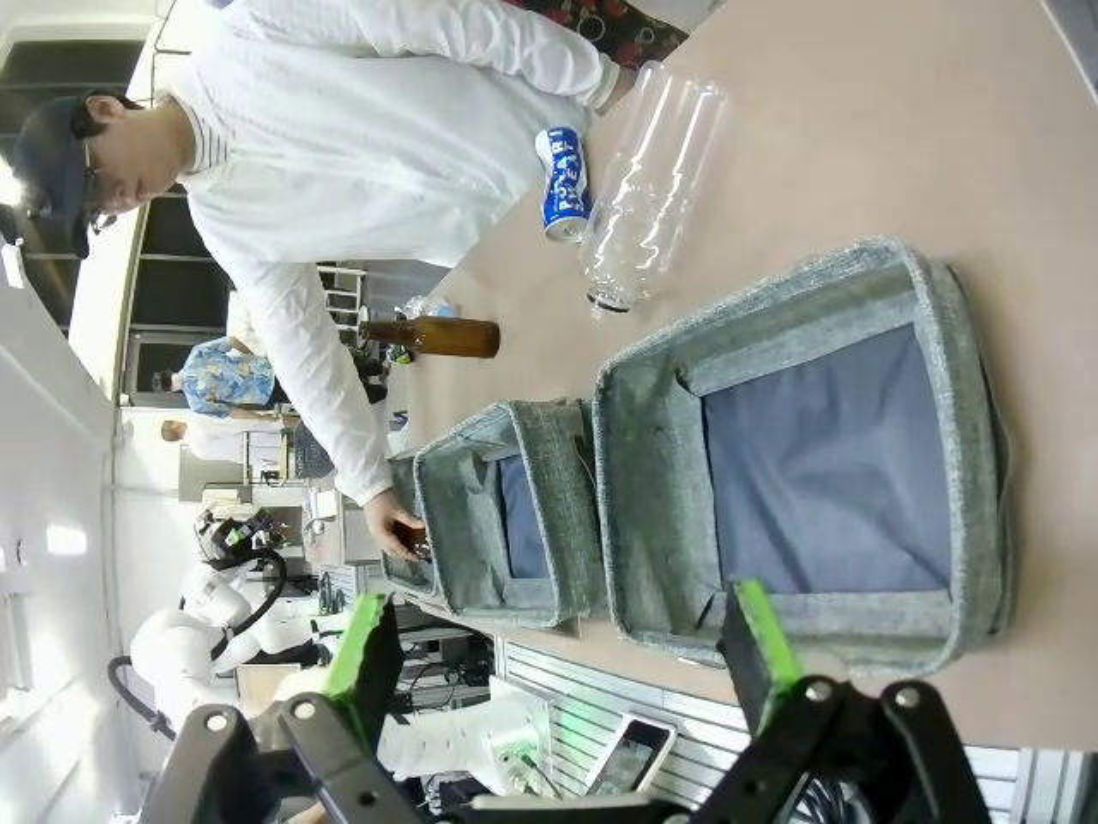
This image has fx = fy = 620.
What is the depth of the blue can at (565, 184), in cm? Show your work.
Real span ≈ 4.5 cm
Opposite edges: (546, 186), (587, 182)
Apparent span = √((587 - 546)² + (186 - 182)²) = 41 px
Distance = focal length · real span / apparent span = 620 · 4.5 / 41 = 68.0 cm
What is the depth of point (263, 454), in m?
4.516
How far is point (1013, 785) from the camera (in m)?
0.327
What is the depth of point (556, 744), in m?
0.949
